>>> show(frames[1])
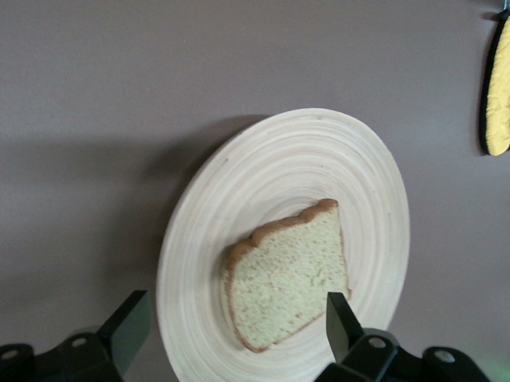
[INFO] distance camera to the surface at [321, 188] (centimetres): 32.3
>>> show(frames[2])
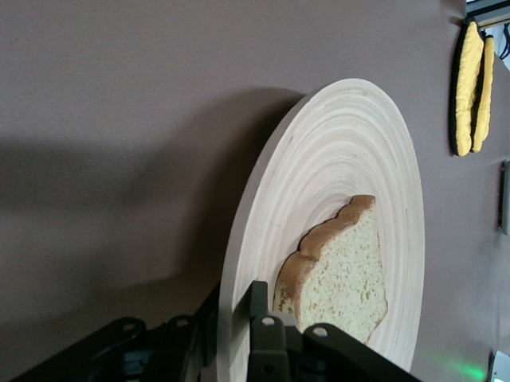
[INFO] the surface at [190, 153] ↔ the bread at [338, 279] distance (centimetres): 13.3
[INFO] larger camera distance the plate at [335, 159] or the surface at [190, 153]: plate at [335, 159]
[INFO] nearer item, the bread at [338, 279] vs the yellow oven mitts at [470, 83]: bread
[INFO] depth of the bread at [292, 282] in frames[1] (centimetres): 29.6
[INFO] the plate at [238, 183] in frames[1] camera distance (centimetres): 25.9
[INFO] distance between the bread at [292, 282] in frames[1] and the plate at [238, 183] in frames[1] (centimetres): 11.2
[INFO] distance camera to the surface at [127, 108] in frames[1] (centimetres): 23.5
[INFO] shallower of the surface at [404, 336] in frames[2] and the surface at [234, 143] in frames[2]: surface at [234, 143] in frames[2]
